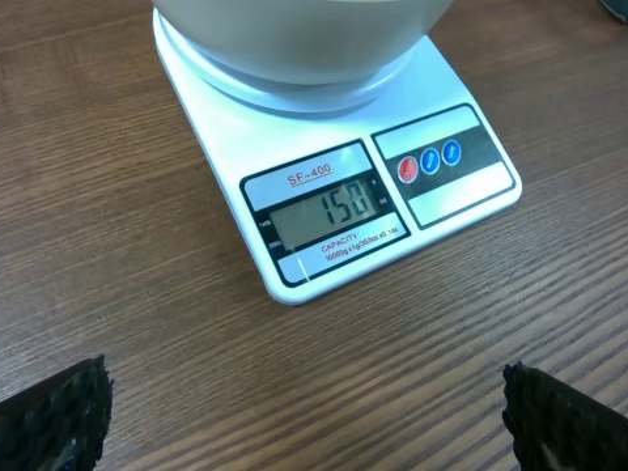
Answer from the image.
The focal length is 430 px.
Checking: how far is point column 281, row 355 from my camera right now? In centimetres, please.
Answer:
Relative to the camera, point column 281, row 355 sits at a depth of 19.0 cm.
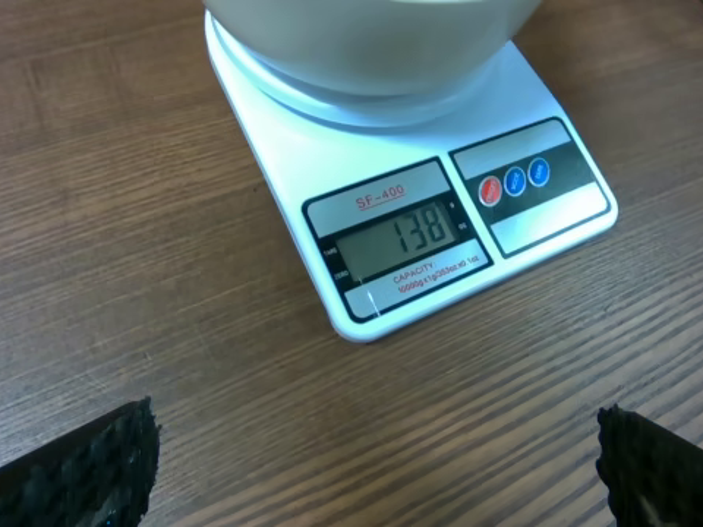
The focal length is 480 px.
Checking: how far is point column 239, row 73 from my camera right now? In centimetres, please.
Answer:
Relative to the camera, point column 239, row 73 sits at a depth of 21.8 cm.
